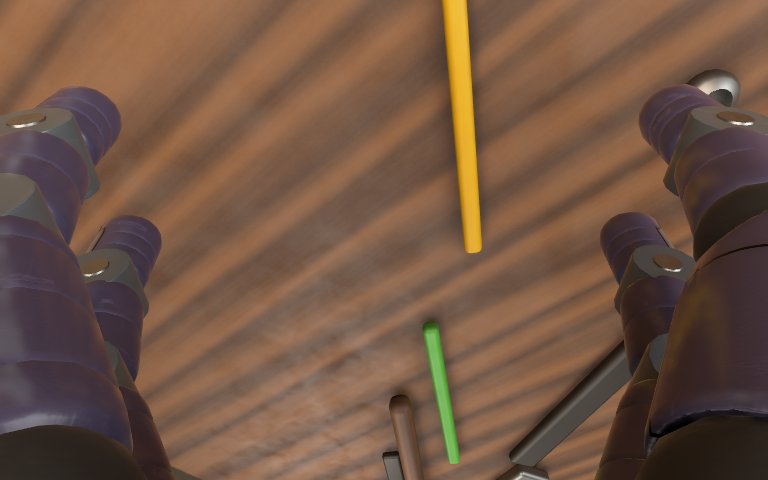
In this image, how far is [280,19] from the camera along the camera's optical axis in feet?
0.922

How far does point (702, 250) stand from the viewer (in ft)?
0.283

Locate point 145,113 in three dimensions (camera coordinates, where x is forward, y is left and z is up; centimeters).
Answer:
(31.4, 16.3, 8.6)

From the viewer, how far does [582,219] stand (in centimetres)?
37.0

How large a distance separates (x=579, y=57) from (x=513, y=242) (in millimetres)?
148

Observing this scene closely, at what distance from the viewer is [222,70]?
0.298m

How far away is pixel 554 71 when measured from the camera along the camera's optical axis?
0.988 ft

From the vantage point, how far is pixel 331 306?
0.422 metres

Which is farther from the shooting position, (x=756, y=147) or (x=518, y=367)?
(x=518, y=367)

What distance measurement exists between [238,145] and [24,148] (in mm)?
240

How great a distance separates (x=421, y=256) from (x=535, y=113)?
14.4 cm

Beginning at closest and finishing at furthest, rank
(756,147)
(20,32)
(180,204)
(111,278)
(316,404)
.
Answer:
(756,147)
(111,278)
(20,32)
(180,204)
(316,404)

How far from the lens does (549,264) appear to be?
0.396 meters

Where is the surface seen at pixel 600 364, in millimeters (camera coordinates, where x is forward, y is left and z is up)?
(466, -219, -126)

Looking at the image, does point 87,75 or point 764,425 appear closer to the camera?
point 764,425

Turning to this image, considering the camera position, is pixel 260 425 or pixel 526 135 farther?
pixel 260 425

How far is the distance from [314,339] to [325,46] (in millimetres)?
271

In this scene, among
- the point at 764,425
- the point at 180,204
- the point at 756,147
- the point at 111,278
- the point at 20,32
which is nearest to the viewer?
the point at 764,425

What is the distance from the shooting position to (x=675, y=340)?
63 millimetres

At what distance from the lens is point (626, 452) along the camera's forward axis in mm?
91

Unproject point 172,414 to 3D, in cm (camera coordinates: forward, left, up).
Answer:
(51.6, 23.7, -19.5)

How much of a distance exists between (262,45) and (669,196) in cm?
31.8

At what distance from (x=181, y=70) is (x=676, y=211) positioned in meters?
0.380
